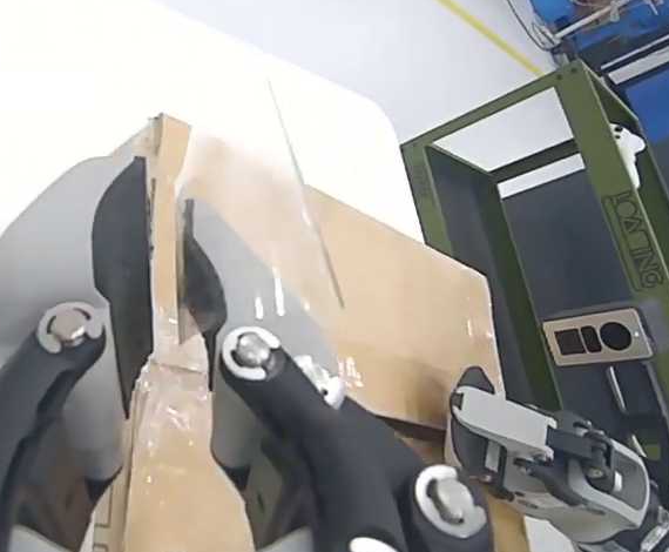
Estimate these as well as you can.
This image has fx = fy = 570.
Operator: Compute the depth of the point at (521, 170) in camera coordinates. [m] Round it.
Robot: 1.5
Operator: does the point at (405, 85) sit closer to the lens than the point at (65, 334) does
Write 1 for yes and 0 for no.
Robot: 0
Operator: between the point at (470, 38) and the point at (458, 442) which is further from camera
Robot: point at (470, 38)
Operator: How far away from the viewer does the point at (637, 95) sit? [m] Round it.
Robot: 5.0
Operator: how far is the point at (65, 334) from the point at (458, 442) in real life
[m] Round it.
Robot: 0.3
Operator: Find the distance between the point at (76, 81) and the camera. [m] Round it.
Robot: 0.4
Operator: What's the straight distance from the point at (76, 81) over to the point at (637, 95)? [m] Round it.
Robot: 5.5
